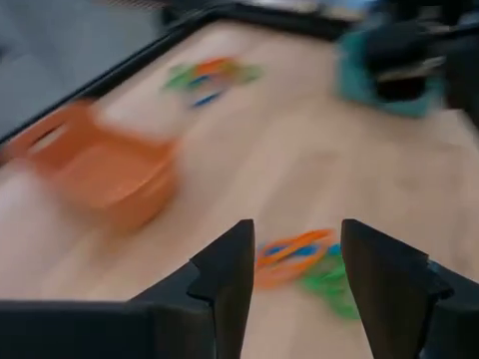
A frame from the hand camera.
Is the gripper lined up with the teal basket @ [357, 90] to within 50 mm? no
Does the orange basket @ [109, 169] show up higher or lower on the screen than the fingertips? The orange basket @ [109, 169] is higher in the photo.
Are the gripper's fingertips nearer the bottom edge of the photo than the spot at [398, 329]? No.
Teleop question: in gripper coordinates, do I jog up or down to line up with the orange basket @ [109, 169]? To aim directly at the orange basket @ [109, 169], the end effector must shift, in its own frame, down.
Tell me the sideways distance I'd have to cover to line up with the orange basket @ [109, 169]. The lateral offset of the orange basket @ [109, 169] from the gripper fingertips is 191 mm to the left.
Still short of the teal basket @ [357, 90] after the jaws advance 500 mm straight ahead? no
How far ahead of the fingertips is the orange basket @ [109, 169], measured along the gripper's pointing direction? The orange basket @ [109, 169] lies ahead of the gripper tips, along the gripper axis, by 251 mm.
